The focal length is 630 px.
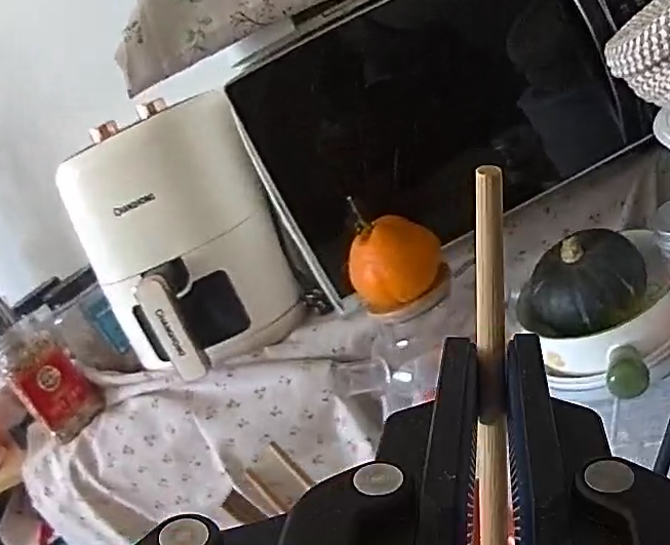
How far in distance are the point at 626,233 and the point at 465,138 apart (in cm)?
17.9

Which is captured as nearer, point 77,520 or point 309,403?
point 309,403

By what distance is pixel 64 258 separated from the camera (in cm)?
95.7

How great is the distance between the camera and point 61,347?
2.518 ft

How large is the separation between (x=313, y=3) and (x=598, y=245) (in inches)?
12.64

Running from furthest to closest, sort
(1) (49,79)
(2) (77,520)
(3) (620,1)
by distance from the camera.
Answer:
1. (1) (49,79)
2. (2) (77,520)
3. (3) (620,1)

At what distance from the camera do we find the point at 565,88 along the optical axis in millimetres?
571

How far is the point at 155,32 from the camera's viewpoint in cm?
50.2

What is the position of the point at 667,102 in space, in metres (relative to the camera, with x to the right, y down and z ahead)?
(0.240, -0.123, 0.402)

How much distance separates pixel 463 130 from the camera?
58.4 cm

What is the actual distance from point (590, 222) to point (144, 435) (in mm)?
563

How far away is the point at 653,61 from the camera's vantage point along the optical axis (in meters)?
0.385

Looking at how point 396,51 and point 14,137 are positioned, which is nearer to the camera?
point 396,51

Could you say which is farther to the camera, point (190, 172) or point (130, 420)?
point (130, 420)

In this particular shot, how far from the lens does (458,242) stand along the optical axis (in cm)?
61.9

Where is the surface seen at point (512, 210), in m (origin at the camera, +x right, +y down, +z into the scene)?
(0.176, -0.061, 0.609)

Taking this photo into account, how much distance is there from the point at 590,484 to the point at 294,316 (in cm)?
66.1

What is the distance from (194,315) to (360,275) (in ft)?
0.816

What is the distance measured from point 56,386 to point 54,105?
41.5 cm

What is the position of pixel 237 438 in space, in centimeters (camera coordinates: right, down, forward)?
(-11.2, 18.1, 67.3)

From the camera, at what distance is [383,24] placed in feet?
1.788

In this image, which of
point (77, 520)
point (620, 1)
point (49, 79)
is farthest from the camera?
point (49, 79)

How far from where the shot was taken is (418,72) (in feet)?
1.844
